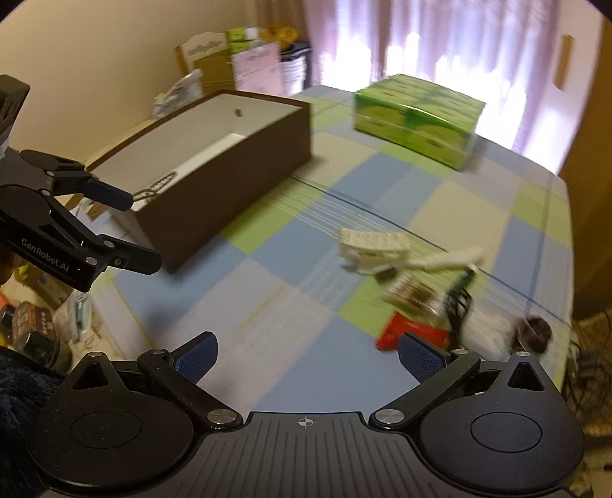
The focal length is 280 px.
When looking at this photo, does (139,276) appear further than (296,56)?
No

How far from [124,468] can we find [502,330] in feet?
1.165

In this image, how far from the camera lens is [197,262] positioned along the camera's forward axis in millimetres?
377

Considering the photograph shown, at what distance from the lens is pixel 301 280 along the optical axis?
35.0cm

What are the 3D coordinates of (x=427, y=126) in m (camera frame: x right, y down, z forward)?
(0.241, -0.262, 0.469)

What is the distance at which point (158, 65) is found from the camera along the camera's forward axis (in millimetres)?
1297

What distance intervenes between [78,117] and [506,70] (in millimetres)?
2299

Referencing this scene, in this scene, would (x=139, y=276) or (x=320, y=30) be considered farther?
(x=320, y=30)

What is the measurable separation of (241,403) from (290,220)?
0.265m

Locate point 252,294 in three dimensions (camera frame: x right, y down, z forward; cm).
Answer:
(-6.1, 3.8, 33.9)

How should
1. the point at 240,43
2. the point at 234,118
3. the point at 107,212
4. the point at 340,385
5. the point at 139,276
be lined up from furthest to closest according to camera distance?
1. the point at 240,43
2. the point at 234,118
3. the point at 107,212
4. the point at 139,276
5. the point at 340,385

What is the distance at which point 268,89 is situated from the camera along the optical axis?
135.6 centimetres

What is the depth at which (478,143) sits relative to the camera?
560 millimetres

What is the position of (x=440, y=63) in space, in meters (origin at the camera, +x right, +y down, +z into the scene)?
(0.739, -1.069, 1.126)

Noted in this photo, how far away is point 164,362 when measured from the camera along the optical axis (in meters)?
0.077

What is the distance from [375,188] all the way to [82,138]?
5.554ft

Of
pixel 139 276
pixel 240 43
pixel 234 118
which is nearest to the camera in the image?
pixel 139 276

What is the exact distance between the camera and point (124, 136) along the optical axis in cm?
136.3

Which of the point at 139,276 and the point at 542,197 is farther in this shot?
the point at 542,197

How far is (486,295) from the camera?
321mm

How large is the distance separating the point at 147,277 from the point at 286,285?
19.8 cm

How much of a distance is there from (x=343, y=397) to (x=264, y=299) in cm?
14.5

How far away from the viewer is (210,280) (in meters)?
0.357
